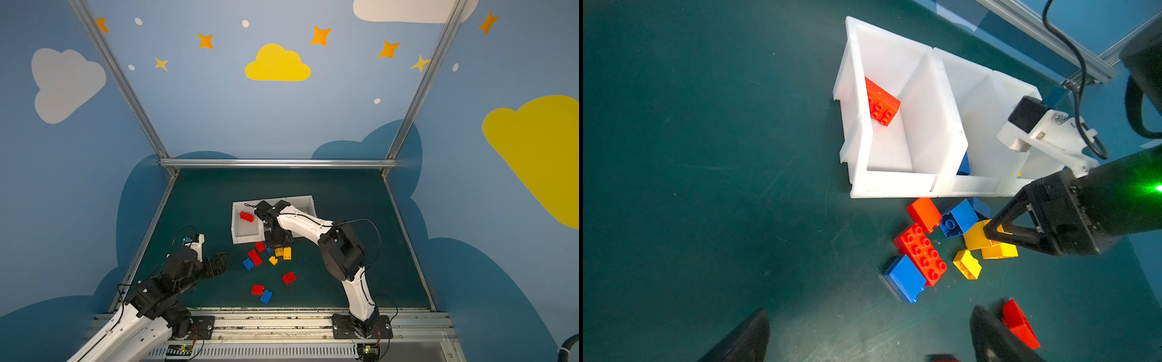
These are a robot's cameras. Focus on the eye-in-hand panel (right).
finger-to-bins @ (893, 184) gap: 15 centimeters
